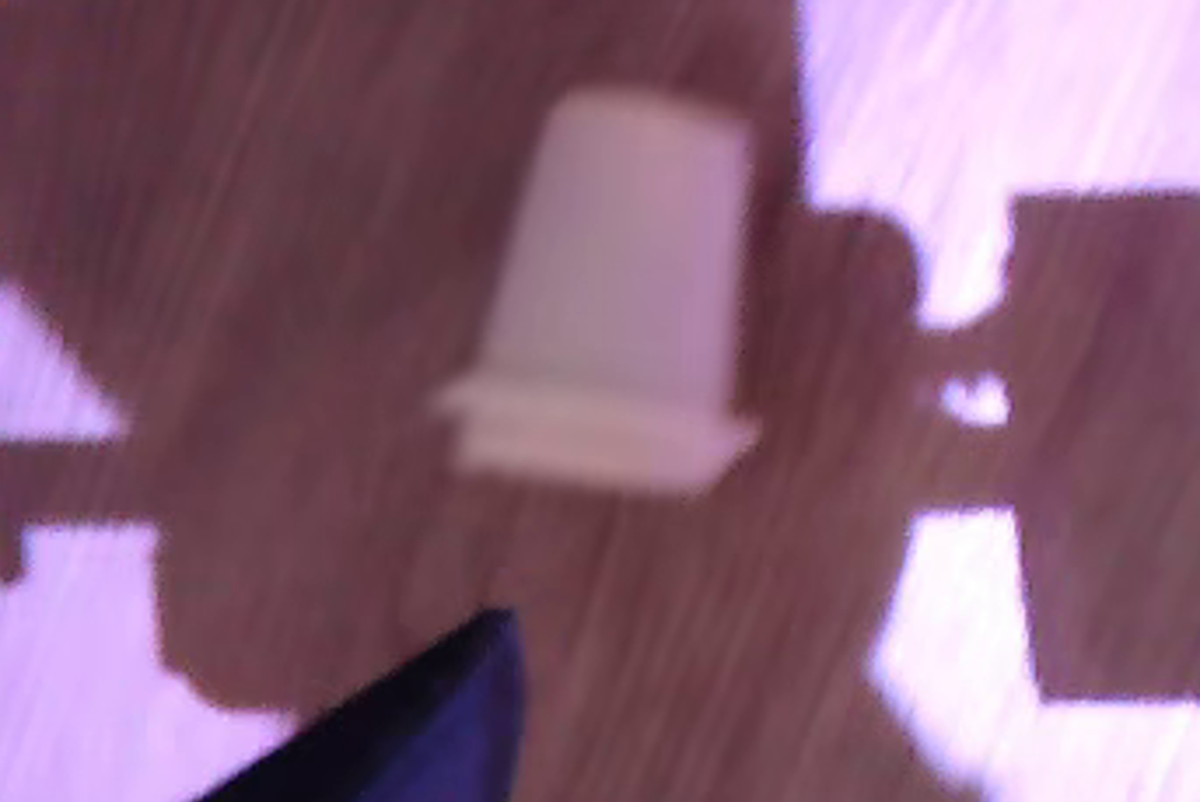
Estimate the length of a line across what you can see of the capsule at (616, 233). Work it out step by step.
Actual size: about 5.2 cm
Opposite edges: (588, 486), (633, 93)
Size in pixels = sqrt((633 - 588)^2 + (486 - 93)^2) = 396 px
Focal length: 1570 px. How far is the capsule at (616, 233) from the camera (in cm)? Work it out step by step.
Depth = focal length * actual size / size in pixels = 1570 * 5.2 / 396 = 20.6 cm
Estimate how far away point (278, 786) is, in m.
0.097
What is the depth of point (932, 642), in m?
0.207
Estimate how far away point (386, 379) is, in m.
0.208
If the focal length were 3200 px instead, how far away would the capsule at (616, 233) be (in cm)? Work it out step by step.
Depth = focal length * actual size / size in pixels = 3200 * 5.2 / 396 = 42.0 cm
